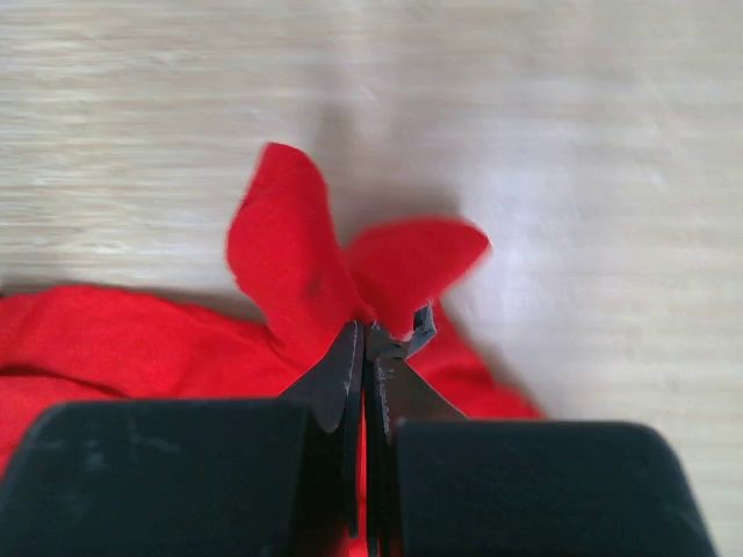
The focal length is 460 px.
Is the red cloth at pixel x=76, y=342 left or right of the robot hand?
left
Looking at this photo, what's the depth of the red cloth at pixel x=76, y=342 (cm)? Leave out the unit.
28.6
